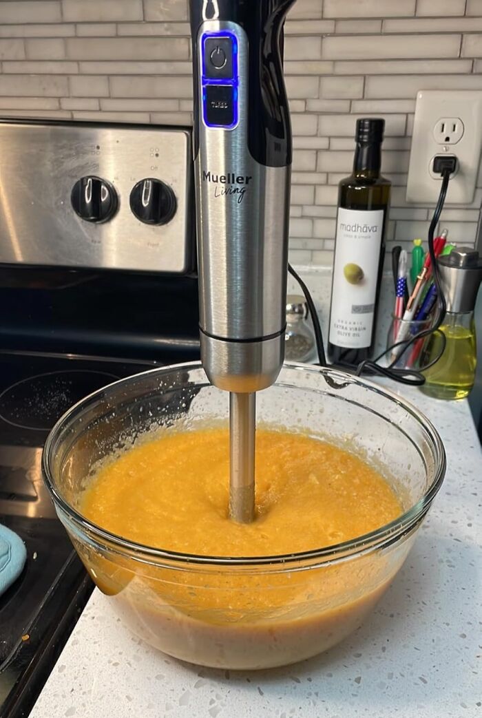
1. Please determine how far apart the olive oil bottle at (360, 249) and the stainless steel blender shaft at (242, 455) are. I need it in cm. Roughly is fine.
35
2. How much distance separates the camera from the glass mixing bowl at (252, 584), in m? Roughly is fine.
0.67
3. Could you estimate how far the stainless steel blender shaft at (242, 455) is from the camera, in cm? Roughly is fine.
71
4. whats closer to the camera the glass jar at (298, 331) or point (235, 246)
point (235, 246)
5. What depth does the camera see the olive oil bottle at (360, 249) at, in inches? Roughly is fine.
39
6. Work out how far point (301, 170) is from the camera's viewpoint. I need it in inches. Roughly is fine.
41
